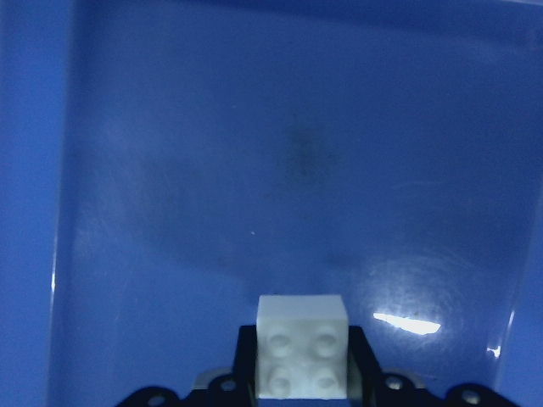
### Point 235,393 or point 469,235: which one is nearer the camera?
Point 235,393

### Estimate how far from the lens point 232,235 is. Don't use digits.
Seven inches

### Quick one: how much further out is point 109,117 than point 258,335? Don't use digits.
Two inches

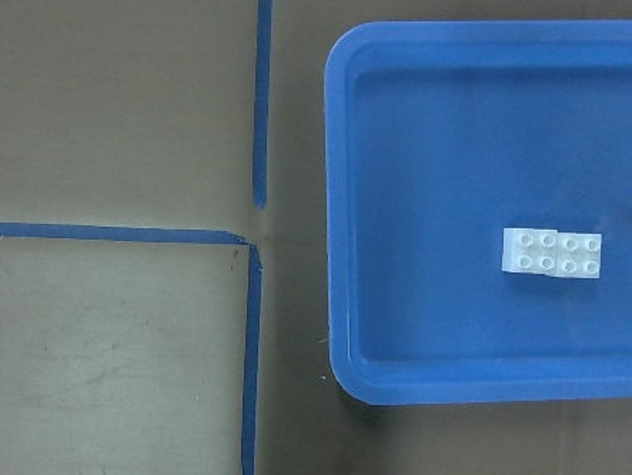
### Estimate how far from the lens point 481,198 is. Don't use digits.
Twenty inches

